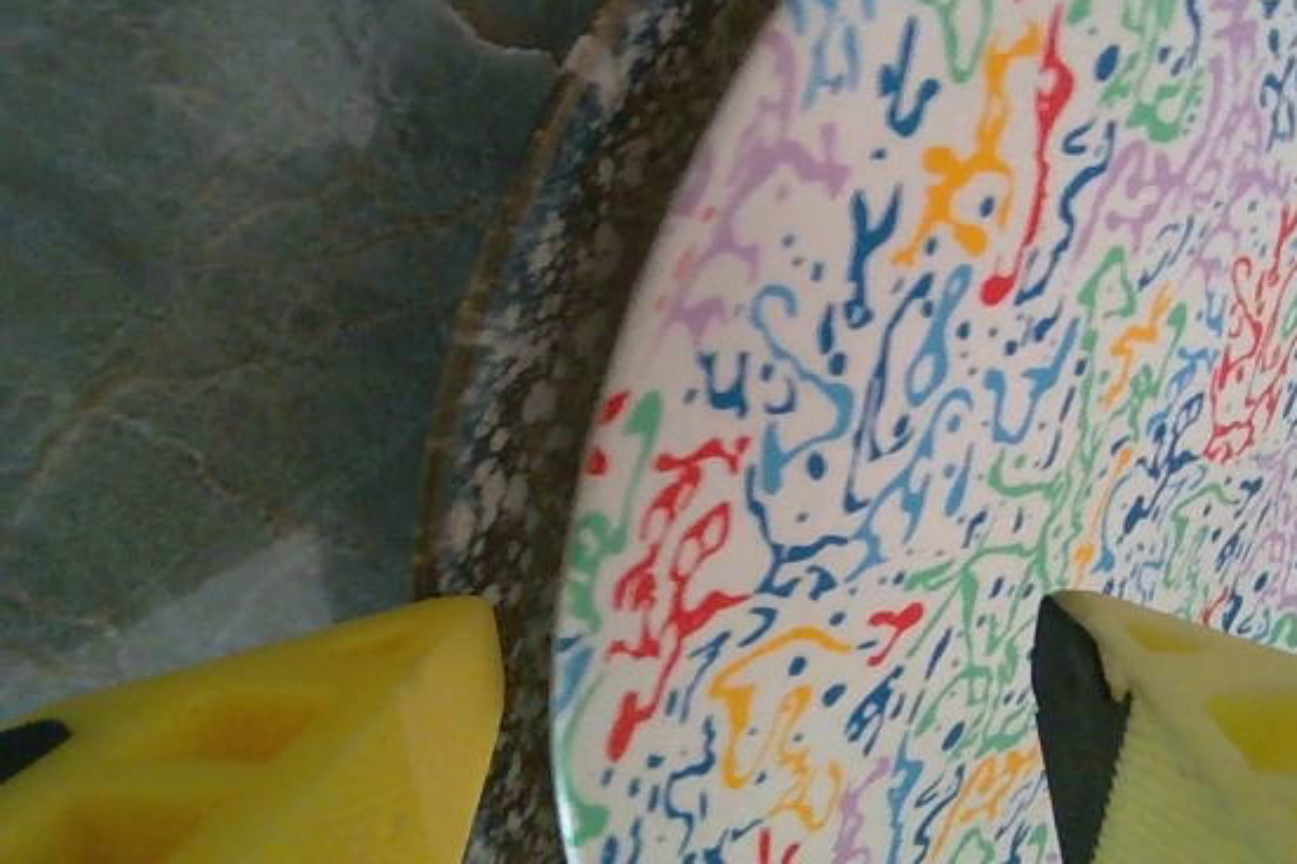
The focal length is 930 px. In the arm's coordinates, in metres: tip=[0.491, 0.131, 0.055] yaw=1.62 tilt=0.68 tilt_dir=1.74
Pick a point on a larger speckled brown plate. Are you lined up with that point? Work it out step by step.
Larger speckled brown plate: pixel (530, 347)
Where the gripper would land, going straight down: (656, 558)
Offset right in the image ≈ -0.011 m
Offset up in the image ≈ 0.029 m
Image right, in the arm's axes = (cos(yaw), sin(yaw)) = (cos(1.62), sin(1.62)) = (-0.049, 0.999)
Image up, in the arm's axes = (-sin(yaw), cos(yaw)) = (-0.999, -0.049)
Move = offset right × image right + offset up × image up = -0.011 × (-0.049, 0.999) + 0.029 × (-0.999, -0.049) = (-0.028, -0.012) m
New position = tip + move = (0.491, 0.131) + (-0.028, -0.012) = (0.463, 0.119) m
Distance to move = √((-0.028)² + (-0.012)²) = 0.030 m
Lined up (within 0.02 m)? 0.030 ≥ 0.02, so no
